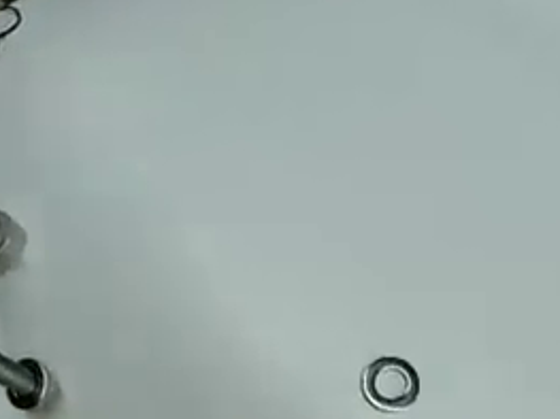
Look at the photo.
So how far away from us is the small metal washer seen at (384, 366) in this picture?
Somewhere near 14.6 centimetres.

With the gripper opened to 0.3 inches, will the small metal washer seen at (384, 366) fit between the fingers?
no

